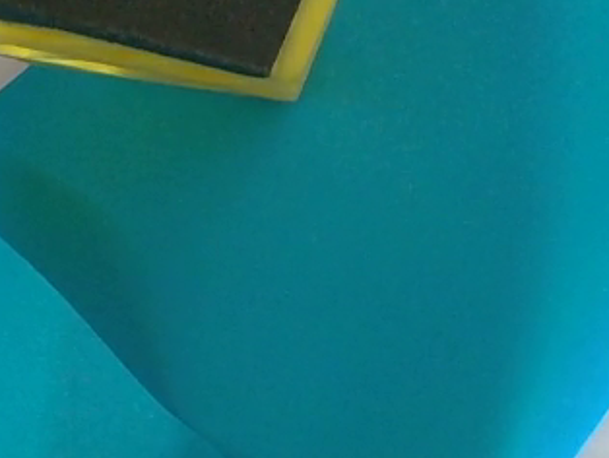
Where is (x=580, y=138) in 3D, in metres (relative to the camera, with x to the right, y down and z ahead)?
(0.037, -0.012, 0.110)

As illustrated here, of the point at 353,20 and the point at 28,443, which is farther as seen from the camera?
the point at 353,20

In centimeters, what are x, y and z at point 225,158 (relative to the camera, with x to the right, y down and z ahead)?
(-1.1, -1.0, 11.0)

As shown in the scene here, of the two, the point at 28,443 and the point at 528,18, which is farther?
the point at 528,18

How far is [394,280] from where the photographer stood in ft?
0.34

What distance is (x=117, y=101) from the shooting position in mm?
114

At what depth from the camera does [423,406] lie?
97mm

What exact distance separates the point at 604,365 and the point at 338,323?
3.4 cm

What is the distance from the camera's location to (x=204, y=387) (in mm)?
97

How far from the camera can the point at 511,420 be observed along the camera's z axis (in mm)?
97

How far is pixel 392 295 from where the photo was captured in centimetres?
10.2

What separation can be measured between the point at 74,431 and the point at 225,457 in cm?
2.0

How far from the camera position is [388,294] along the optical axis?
0.336 feet

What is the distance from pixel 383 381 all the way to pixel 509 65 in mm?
48

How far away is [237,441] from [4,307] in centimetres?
3.7

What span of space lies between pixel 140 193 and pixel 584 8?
0.222 feet

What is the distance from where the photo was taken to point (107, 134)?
0.366 ft

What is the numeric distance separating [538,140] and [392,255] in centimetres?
2.6

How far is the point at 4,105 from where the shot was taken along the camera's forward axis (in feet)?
0.38

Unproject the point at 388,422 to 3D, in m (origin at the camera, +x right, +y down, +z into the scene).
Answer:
(0.011, 0.025, 0.097)
